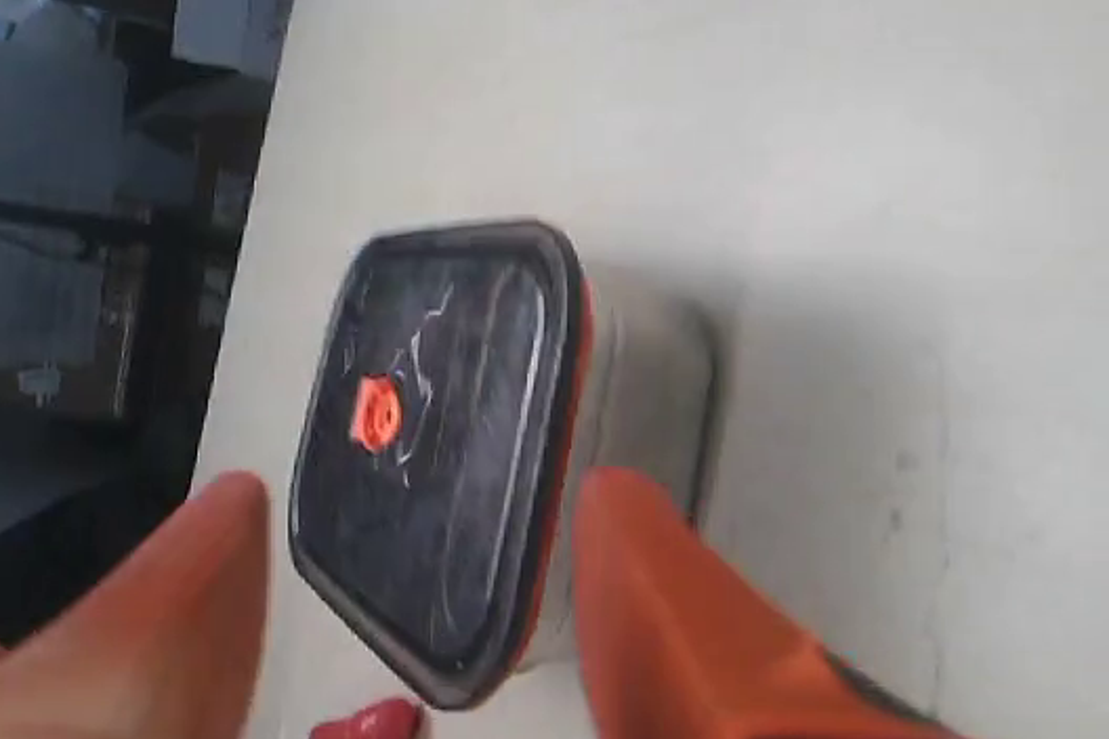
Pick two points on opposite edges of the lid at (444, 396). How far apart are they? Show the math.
Physical span: about 16.1 cm
Opposite edges: (390, 669), (478, 226)
Span in pixels = sqrt((478 - 390)^2 + (669 - 226)^2) = 452 px
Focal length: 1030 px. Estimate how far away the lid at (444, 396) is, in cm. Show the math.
Distance = focal length * physical span / span in pixels = 1030 * 16.1 / 452 = 36.7 cm
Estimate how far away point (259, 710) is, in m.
0.73
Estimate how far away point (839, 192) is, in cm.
32.4
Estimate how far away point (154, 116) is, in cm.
244.1
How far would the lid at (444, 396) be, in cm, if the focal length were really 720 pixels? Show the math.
Distance = focal length * physical span / span in pixels = 720 * 16.1 / 452 = 25.6 cm
